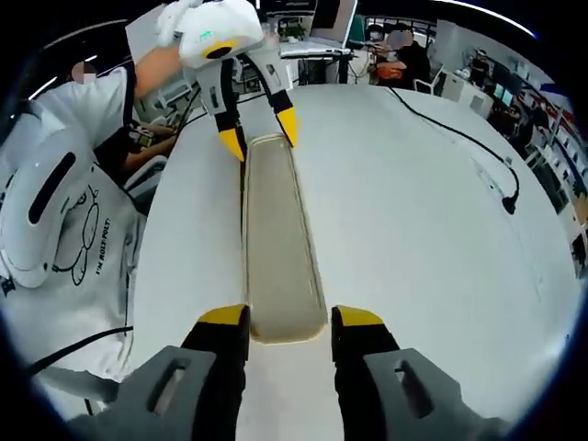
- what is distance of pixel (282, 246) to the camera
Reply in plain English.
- Pixel (282, 246) appears at a camera distance of 5.8 inches.
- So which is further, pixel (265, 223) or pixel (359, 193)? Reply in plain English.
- Between pixel (265, 223) and pixel (359, 193), the object deeper in the scene is pixel (359, 193).
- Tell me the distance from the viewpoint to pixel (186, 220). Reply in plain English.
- Relative to the camera, pixel (186, 220) sits at a depth of 8.5 inches.
